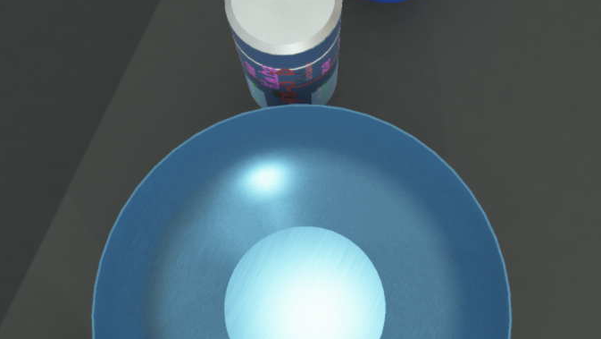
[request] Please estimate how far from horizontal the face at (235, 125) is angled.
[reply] 82°
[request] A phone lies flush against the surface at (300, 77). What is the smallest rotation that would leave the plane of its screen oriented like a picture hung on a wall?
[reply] 0°
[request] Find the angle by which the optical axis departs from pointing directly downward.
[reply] 13°
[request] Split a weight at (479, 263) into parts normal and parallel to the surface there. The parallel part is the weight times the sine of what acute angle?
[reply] 65°
